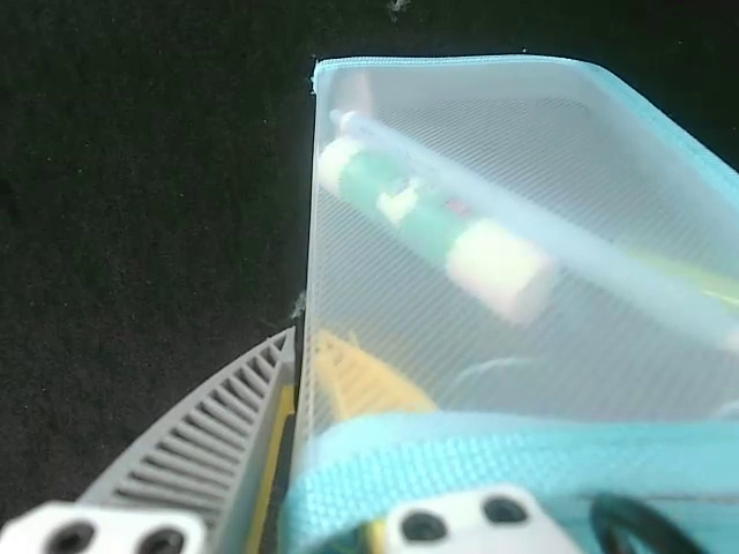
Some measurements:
What distance is there between the point at column 189, row 263 and the point at column 112, row 242 (cm)? A rough figure will do. 4cm
What distance is there between the point at column 73, row 289 and the point at column 700, row 89 (cm)? A rough figure will do. 30cm
What distance is there between the point at column 730, row 76 and the point at column 188, row 218 (cm)? A rough figure will do. 25cm
